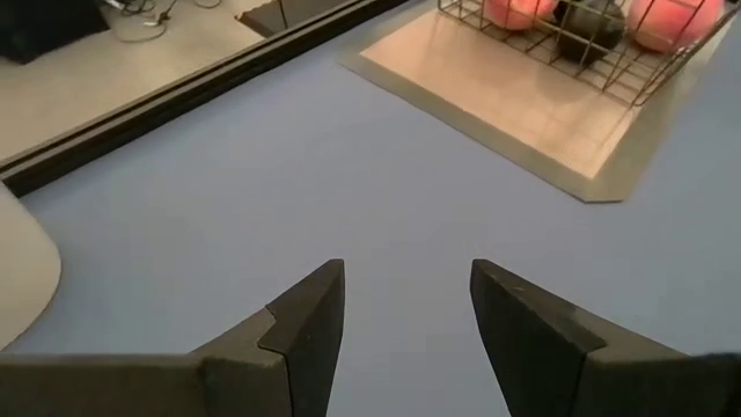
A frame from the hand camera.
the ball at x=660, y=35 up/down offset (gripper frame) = up: 95mm
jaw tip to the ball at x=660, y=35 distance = 423mm
